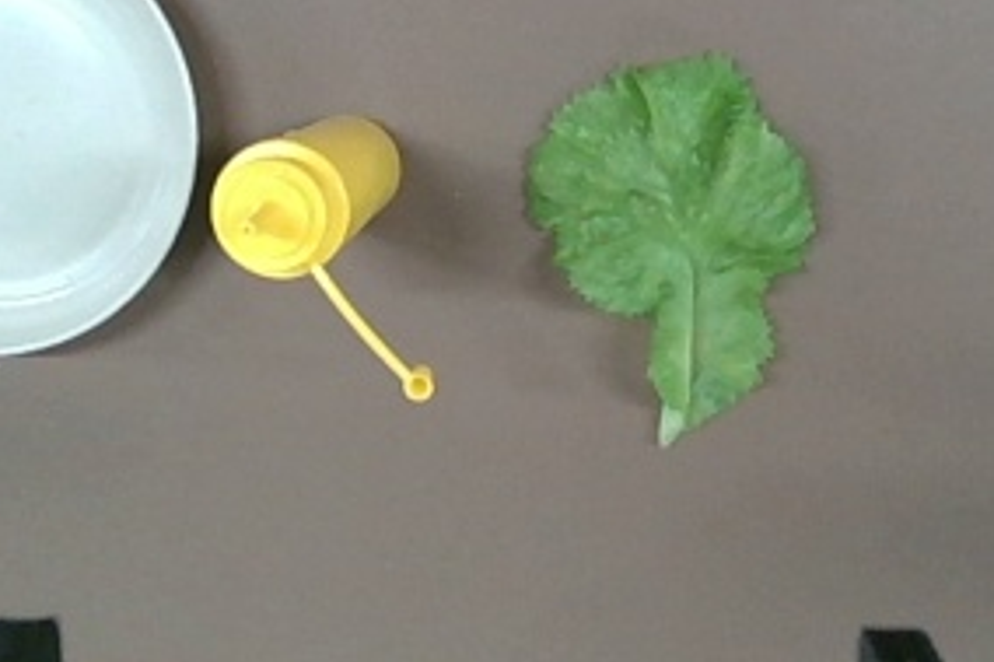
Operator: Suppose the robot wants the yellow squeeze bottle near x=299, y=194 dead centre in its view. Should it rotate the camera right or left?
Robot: Left
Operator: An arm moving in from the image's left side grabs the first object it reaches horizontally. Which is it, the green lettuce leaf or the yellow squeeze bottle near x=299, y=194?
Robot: The yellow squeeze bottle
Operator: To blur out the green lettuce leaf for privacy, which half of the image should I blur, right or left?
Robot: Right
